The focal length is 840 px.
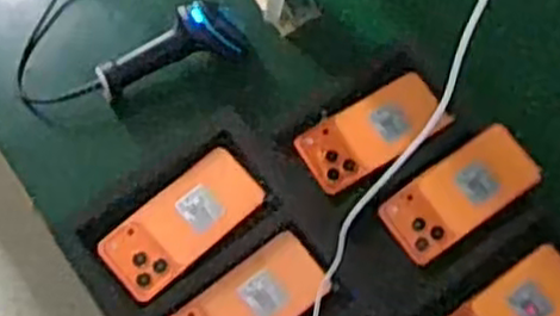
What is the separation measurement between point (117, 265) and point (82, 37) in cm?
30.3

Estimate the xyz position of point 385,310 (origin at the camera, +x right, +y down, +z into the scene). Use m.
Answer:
(0.104, 0.151, 0.842)

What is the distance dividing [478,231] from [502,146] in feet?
0.311

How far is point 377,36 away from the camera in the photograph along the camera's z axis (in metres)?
0.962

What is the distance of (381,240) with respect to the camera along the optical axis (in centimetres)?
87.2

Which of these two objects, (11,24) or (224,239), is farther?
(11,24)

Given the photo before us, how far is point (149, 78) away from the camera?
0.920 meters

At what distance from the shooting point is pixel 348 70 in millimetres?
950

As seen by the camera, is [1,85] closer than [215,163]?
No

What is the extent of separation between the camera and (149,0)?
3.301 ft

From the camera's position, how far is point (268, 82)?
3.068ft

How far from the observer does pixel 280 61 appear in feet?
3.102

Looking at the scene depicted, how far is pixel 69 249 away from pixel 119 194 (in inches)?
2.81

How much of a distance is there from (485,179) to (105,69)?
16.54 inches

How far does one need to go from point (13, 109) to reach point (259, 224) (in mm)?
322

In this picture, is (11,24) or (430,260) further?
(11,24)

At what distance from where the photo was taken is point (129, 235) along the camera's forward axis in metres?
0.836

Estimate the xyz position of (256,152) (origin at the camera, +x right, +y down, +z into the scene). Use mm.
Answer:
(-24, -7, 888)

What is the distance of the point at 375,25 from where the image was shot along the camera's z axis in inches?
37.76

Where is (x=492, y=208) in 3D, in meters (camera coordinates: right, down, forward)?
(0.219, 0.051, 0.870)

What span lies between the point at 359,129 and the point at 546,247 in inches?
8.96
